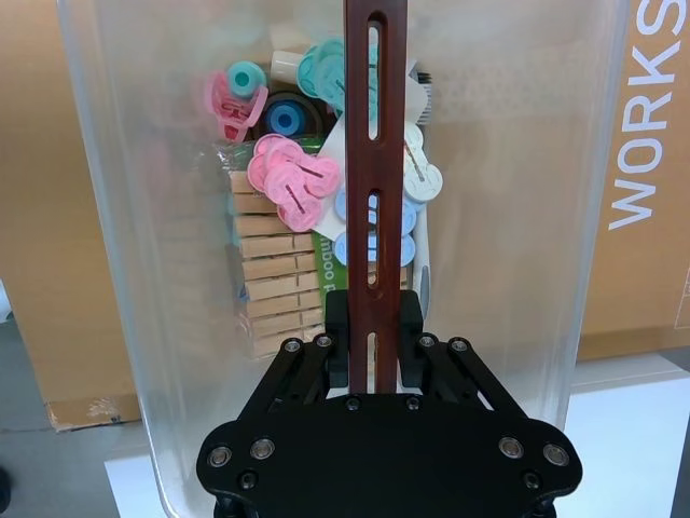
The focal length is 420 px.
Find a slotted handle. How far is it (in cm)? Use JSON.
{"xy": [372, 162], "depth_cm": 15.2}
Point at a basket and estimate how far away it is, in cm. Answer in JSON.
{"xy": [507, 162], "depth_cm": 32.4}
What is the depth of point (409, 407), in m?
0.122
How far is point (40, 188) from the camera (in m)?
0.291
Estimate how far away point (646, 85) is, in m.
0.318
